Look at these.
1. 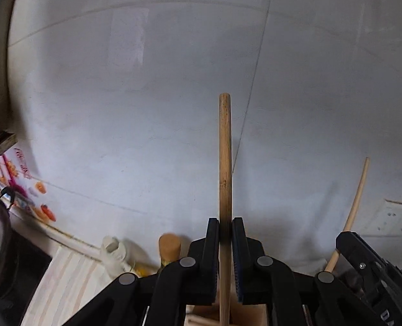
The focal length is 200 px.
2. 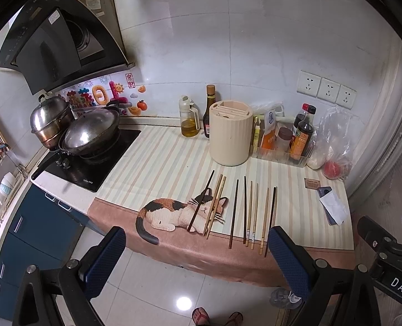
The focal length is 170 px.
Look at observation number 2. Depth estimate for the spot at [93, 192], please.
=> The depth is 600 mm.
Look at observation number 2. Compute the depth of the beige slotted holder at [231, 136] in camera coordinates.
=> Depth: 555 mm.
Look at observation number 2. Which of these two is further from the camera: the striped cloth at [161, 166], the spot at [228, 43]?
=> The more distant is the striped cloth at [161, 166].
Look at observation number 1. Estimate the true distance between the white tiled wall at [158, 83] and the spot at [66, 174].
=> The distance is about 253 mm.
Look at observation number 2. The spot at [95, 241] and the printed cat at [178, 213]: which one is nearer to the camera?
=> The printed cat at [178, 213] is closer to the camera.
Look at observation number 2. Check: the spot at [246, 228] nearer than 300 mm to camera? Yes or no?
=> no
